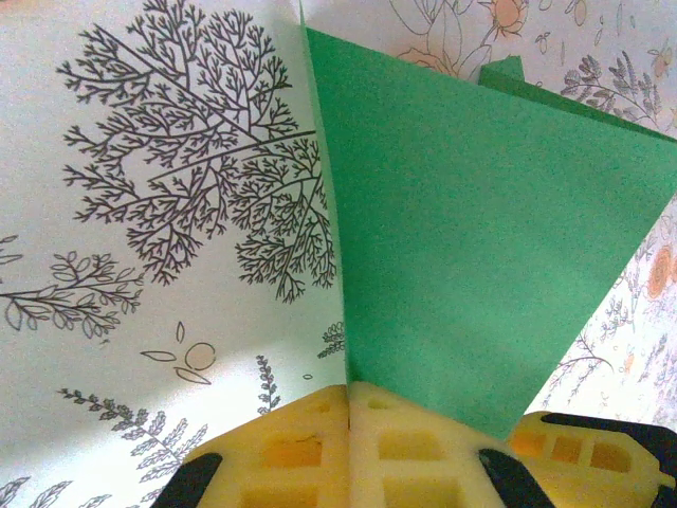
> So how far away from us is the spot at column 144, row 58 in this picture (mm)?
80 millimeters
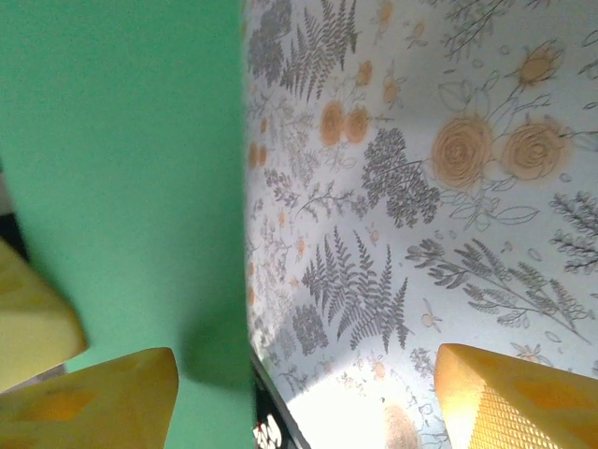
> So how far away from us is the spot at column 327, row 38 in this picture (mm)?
335 millimeters
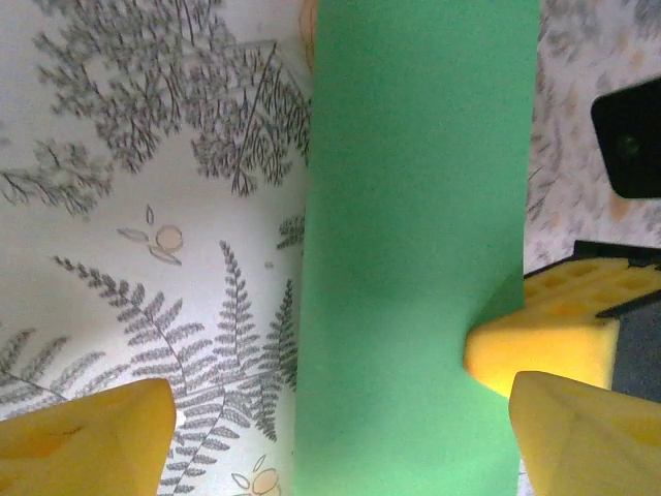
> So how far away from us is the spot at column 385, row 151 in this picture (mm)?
111 millimeters
